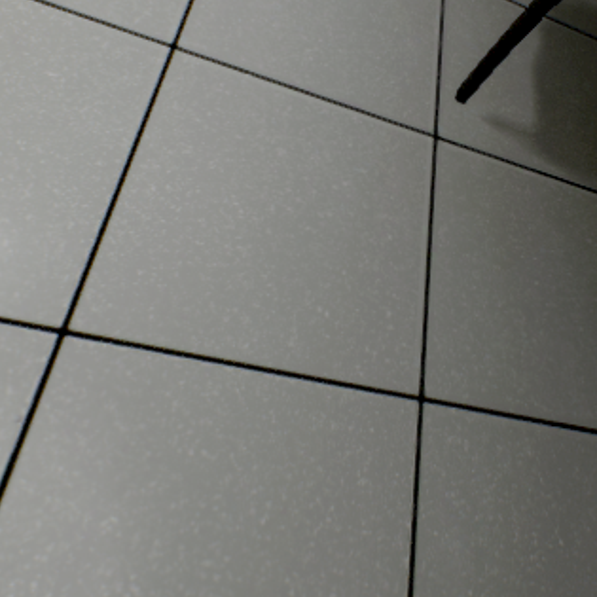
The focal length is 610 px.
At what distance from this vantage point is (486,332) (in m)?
1.02

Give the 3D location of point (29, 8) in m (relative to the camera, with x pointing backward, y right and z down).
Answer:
(-0.98, -0.42, -0.46)

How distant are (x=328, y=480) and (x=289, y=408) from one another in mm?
108

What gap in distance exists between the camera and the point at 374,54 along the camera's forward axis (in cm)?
115

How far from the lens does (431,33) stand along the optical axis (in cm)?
122

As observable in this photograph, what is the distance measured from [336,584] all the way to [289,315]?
0.35 meters

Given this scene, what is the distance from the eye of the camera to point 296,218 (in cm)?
99

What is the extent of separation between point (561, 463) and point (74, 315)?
2.47 feet

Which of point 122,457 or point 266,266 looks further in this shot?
point 266,266

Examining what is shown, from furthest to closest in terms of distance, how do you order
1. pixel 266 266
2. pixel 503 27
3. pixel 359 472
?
pixel 503 27, pixel 266 266, pixel 359 472

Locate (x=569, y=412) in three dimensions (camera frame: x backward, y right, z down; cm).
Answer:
(-101, 46, 19)

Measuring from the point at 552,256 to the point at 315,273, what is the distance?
0.48m

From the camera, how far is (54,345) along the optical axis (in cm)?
84

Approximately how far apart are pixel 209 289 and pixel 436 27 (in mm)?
780

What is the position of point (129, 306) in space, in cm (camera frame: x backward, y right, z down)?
(-88, -22, 0)

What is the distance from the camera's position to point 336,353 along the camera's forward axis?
0.93 meters

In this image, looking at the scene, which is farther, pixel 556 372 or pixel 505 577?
pixel 556 372

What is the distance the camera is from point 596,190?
1204 millimetres

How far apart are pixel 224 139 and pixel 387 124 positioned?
31cm

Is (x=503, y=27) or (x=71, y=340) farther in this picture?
(x=503, y=27)

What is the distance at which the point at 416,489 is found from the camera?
904 millimetres

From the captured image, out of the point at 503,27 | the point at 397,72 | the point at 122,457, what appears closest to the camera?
the point at 122,457

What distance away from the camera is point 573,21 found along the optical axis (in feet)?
4.56
